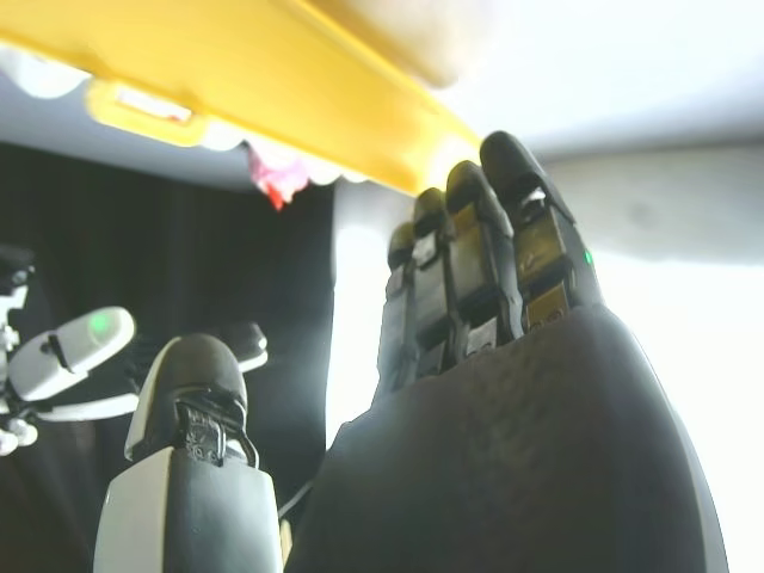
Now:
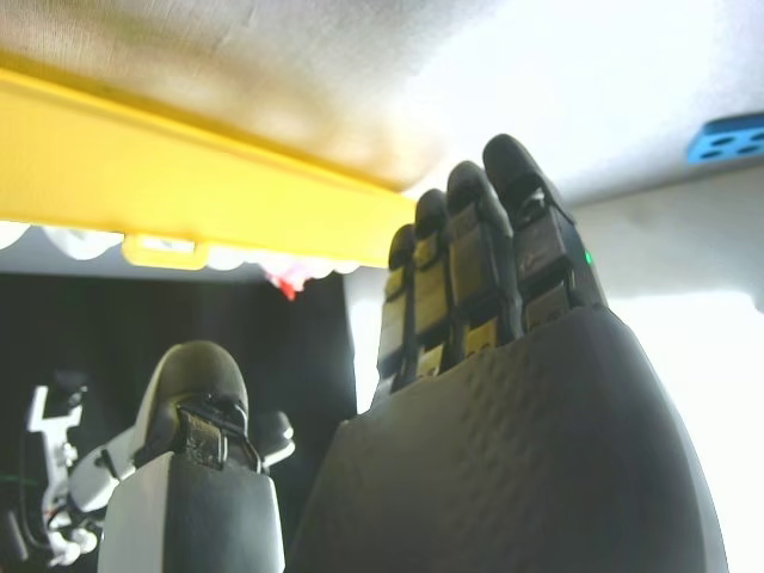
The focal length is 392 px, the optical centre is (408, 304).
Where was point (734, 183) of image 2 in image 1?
out of view
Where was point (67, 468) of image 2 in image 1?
[6, 353]
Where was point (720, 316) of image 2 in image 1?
[741, 295]
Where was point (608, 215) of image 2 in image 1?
[646, 169]
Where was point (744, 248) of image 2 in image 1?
out of view
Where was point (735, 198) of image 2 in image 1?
out of view
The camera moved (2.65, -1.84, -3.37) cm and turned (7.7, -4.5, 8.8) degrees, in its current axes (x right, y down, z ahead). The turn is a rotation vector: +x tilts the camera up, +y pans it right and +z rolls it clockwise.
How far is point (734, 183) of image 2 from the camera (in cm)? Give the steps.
Same point in image 1: out of view, so can't triangulate
Depth by eye ≈ 29.5 cm
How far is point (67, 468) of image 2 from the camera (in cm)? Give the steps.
Same point in image 1: (6, 353)
Lens distortion: too large to triangulate
Depth by eye ≈ 37.1 cm
